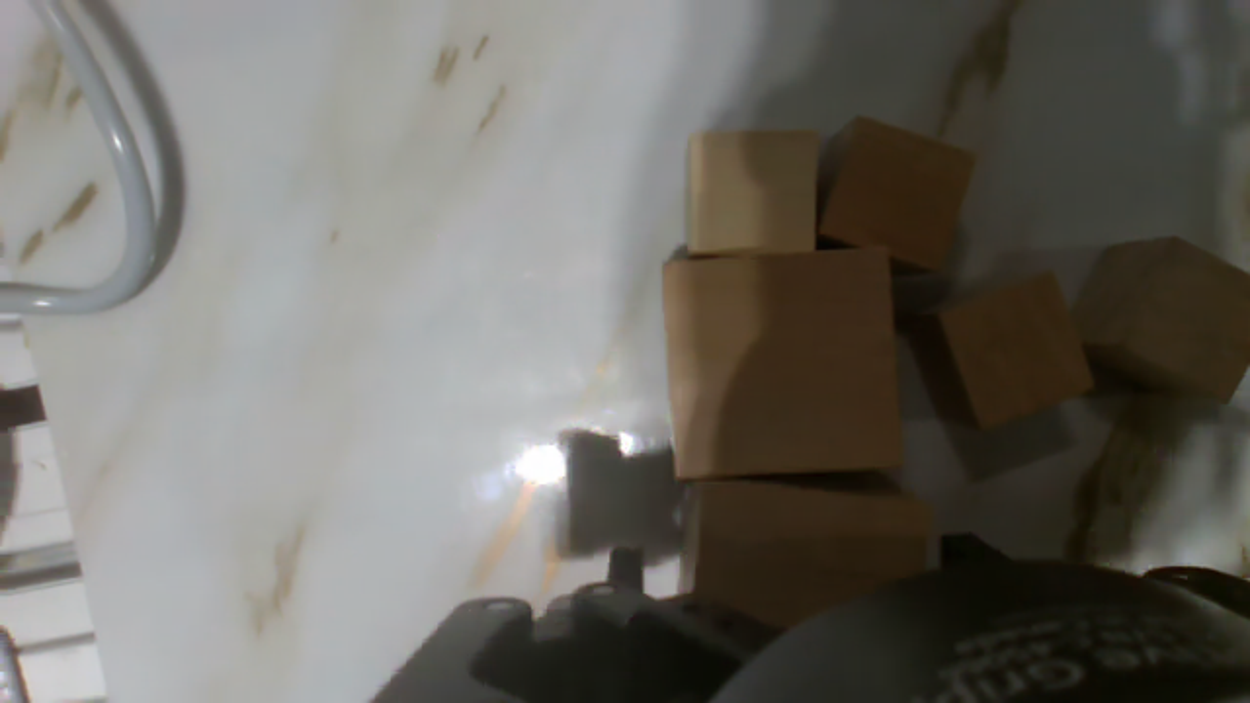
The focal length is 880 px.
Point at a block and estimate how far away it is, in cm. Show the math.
Location: (778, 321)
Opposite edges: (668, 371), (896, 356)
Span in the image = √((896 - 668)² + (371 - 356)²) = 228 px
Actual span ≈ 5.2 cm
Distance from the camera = focal length · actual span / span in the image = 880 · 5.2 / 228 = 20.1 cm
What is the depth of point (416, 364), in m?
0.259
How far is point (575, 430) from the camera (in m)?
0.259
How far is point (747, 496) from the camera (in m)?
0.192
